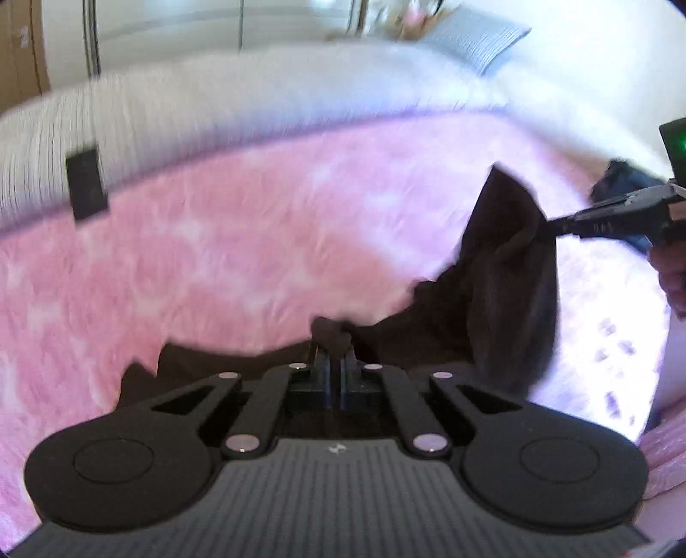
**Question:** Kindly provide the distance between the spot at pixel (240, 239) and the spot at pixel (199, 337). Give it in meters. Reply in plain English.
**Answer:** Roughly 0.170 meters.

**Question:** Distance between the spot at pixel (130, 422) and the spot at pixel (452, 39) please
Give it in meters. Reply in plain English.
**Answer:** Roughly 1.464 meters.

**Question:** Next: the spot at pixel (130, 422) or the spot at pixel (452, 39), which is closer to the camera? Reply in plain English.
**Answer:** That's the spot at pixel (130, 422).

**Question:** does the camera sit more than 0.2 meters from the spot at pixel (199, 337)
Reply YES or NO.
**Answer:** YES.

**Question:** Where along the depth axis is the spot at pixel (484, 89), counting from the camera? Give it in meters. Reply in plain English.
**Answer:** That's 0.995 meters.

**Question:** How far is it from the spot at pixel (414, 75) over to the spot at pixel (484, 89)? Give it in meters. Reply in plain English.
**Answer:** Best guess: 0.372 meters.

